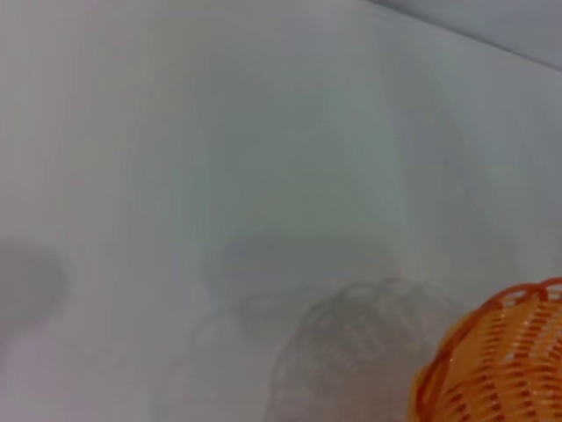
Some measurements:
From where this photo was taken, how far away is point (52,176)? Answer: 22.1 centimetres
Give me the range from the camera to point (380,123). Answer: 36.6 centimetres
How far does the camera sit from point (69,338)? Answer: 20.0 centimetres
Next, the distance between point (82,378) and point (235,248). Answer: 9.1 centimetres
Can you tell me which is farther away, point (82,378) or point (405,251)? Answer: Point (405,251)
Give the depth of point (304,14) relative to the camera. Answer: 36.7 centimetres
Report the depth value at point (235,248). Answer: 25.8 centimetres
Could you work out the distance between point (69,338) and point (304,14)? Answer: 26.5 centimetres
